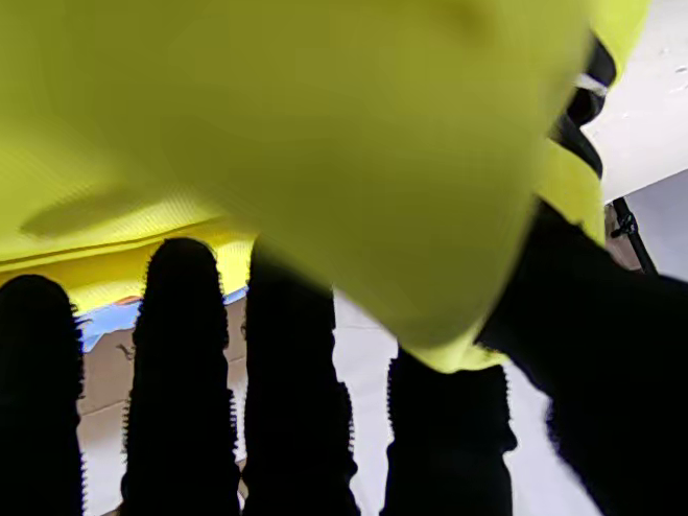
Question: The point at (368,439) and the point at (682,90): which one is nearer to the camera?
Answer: the point at (682,90)

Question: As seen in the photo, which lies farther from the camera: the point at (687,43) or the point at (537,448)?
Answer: the point at (537,448)

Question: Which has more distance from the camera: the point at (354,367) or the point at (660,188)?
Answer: the point at (660,188)

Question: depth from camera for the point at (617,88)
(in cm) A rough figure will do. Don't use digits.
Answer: thirty-four centimetres

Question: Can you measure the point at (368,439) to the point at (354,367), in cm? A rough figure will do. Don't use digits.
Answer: eight centimetres

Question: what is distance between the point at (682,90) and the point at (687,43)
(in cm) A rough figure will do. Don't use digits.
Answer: ten centimetres

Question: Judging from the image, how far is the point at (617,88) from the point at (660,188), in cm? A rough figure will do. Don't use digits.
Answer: seventy-five centimetres

